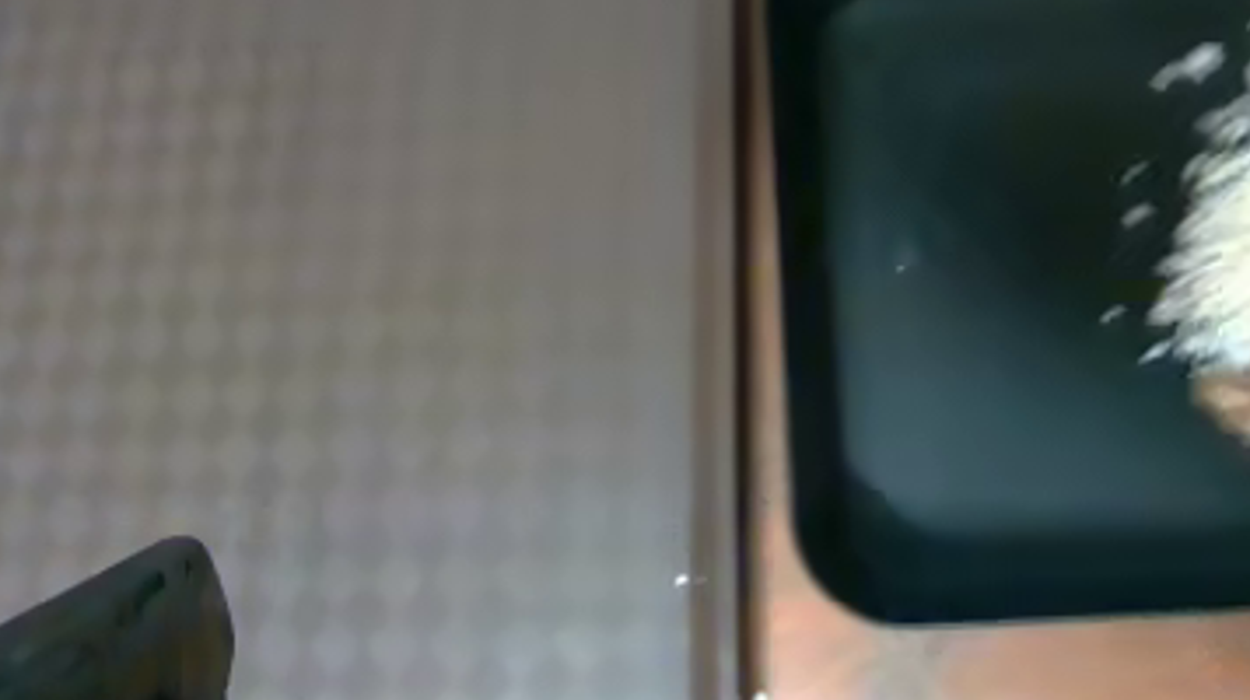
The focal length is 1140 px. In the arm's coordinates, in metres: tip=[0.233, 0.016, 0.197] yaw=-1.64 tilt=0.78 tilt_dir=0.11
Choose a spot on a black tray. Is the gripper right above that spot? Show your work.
Black tray: at (1027, 488)
Going straight down, the gripper lands at: (895, 622)
Error right in the image ≈ 0.032 m
Error up in the image ≈ 0.032 m
Image right, in the arm's axes = (cos(yaw), sin(yaw)) = (cos(-1.64), sin(-1.64)) = (-0.069, -0.998)
Image up, in the arm's axes = (-sin(yaw), cos(yaw)) = (0.998, -0.069)
Move = error right × image right + error up × image up = 0.032 × (-0.069, -0.998) + 0.032 × (0.998, -0.069) = (0.030, -0.034) m
Goal = tip + move = (0.233, 0.016) + (0.030, -0.034) = (0.263, -0.018) m
Distance to move = √(0.030² + (-0.034)²) = 0.045 m
Lined up (within 0.02 m)? 0.045 ≥ 0.02, so no
